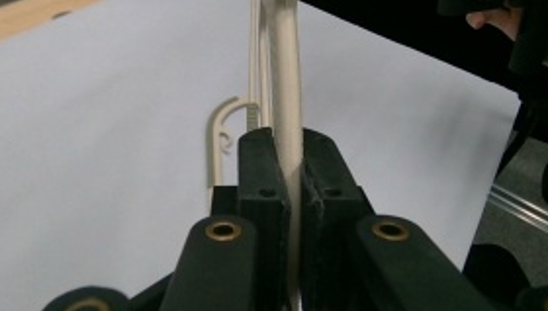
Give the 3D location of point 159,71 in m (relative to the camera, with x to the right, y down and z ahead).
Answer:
(-0.123, -0.091, 0.445)

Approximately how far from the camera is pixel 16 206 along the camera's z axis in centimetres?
30.6

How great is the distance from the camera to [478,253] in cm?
48.4

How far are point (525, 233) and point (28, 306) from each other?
1.429 metres

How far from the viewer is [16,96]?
1.247 feet

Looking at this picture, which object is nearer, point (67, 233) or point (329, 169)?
point (329, 169)

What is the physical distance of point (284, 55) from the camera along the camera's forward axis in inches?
3.59

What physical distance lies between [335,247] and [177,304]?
0.036 meters

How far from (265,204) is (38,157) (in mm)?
326

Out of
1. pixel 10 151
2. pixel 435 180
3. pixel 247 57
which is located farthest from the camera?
pixel 247 57

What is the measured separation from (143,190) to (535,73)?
1.140 ft

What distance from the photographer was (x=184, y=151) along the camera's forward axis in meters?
0.375

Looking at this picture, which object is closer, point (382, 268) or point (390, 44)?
point (382, 268)

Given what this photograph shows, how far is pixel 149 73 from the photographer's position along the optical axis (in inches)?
17.32

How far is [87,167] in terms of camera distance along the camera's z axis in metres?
0.343

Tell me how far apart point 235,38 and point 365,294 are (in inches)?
18.65

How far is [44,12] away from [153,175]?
31.4 cm

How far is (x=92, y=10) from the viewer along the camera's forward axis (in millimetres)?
501

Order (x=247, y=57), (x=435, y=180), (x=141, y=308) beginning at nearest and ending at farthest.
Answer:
(x=141, y=308) < (x=435, y=180) < (x=247, y=57)

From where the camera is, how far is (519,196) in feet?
4.758

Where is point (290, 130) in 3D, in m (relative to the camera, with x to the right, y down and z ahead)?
(0.003, -0.006, 0.092)

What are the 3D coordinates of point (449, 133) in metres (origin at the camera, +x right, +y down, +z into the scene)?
(0.183, -0.023, 0.461)

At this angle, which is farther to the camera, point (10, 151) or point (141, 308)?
point (10, 151)
